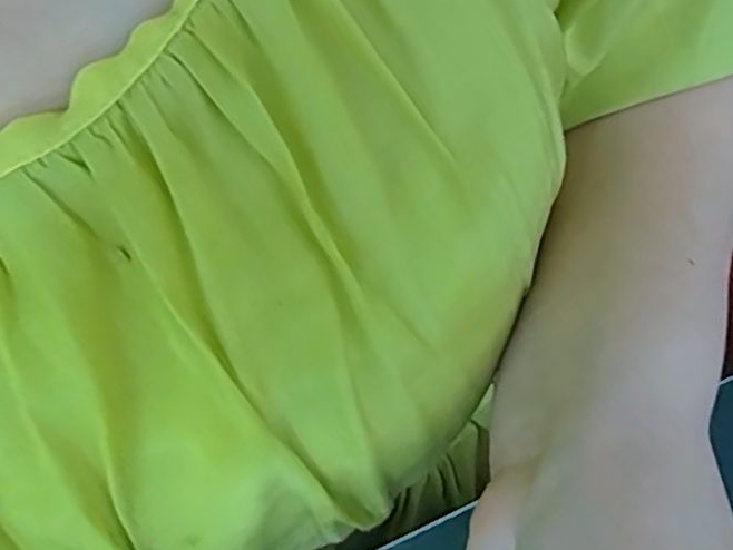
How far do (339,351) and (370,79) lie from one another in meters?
0.058

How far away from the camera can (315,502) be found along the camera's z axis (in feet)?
0.570

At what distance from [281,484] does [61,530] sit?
0.140 ft

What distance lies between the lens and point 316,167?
0.479ft

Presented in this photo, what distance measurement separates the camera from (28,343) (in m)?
0.147

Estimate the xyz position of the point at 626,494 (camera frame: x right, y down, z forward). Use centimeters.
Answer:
(4.8, 4.0, 12.6)

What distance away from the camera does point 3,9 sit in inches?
5.59

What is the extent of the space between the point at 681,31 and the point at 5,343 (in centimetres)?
19.9

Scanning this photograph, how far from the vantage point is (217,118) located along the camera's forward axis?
14.1 centimetres

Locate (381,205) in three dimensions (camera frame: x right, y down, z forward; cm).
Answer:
(0.4, -1.5, 15.3)

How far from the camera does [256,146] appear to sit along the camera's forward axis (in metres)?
0.143

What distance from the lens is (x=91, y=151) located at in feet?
0.457

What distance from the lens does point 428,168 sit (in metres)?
0.153

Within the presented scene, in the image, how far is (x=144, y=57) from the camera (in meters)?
0.136

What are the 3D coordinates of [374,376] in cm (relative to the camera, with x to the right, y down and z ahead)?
(0.3, 2.2, 16.3)
